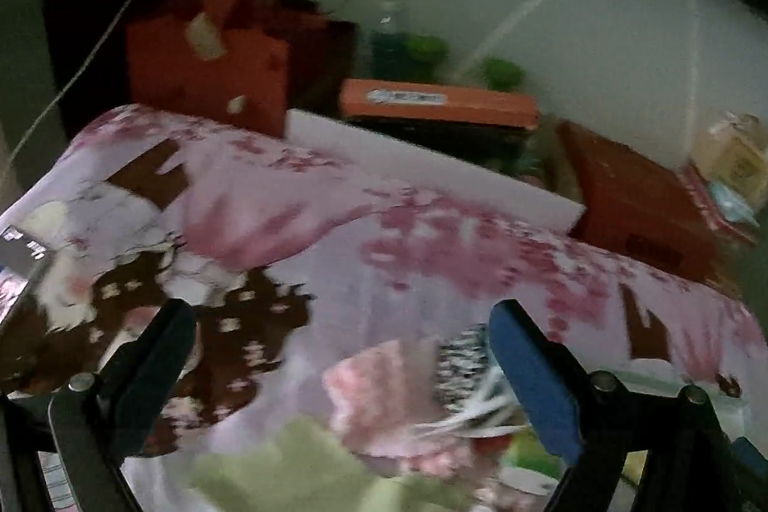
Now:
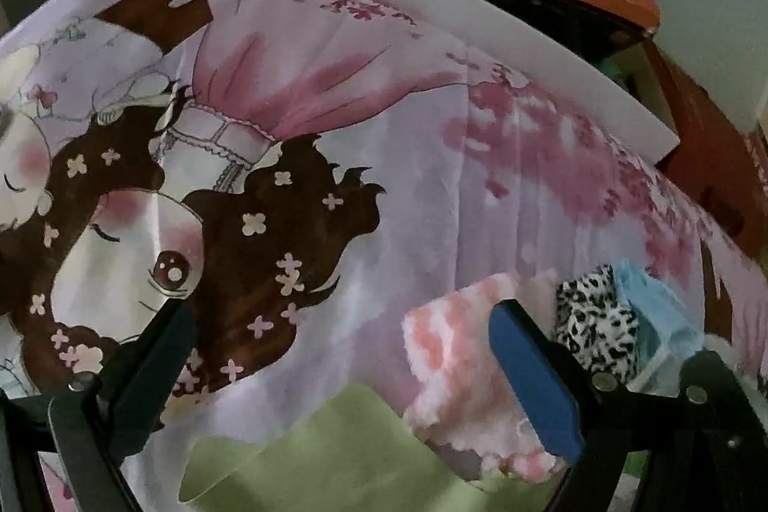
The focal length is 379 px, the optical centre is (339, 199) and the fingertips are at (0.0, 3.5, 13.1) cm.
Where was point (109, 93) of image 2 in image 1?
[126, 241]
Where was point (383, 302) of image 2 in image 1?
[315, 367]
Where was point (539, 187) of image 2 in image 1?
[437, 278]
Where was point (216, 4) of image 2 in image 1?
[192, 171]
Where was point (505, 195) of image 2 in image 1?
[406, 289]
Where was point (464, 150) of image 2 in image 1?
[374, 263]
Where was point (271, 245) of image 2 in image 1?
[242, 337]
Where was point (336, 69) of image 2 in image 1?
[281, 216]
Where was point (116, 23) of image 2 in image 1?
[122, 187]
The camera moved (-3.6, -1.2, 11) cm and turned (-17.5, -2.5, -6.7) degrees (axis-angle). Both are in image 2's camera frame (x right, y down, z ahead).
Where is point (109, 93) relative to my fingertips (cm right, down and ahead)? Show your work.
Same point in image 1: (126, 241)
Lens distortion: large, but it has little effect on this depth
Corrected for the turn = (126, 241) rotated by (17.5, 2.5, 6.7) degrees = (146, 100)
Parallax in x = 146 - 109 = 37 px
Pixels from centre = 146 - 339 = -193 px
Depth = (focal length · move right - pixels from centre · move ahead) / parallax = (379 · (-3.6) - (-193) · 11) / 37 = (-1364.4 - (-2123)) / 37 = 758.6 / 37 = 20.5 cm
Right of the camera ≈ -14.9 cm
Down from the camera ≈ -6.8 cm
Offset = (right, down, depth) - fingertips = (-14.9, -6.8, 20.5) - (0.0, 3.5, 13.1) = (-14.9, -10.3, 7.4) cm
Between the fingers? no
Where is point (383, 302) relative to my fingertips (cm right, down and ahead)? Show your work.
Same point in image 1: (315, 367)
Lens distortion: too large to triangulate
Estimated depth ≈ 17.9 cm
Right of the camera = (x - centre x) · depth / focal length = (383 - 339) · 17.9 / 379 = 2.1 cm
Down from the camera = (y - centre y) · depth / focal length = (302 - 199) · 17.9 / 379 = 4.9 cm
Offset = (right, down, depth) - fingertips = (2.1, 4.9, 17.9) - (0.0, 3.5, 13.1) = (2.1, 1.4, 4.8) cm
Between the fingers? no
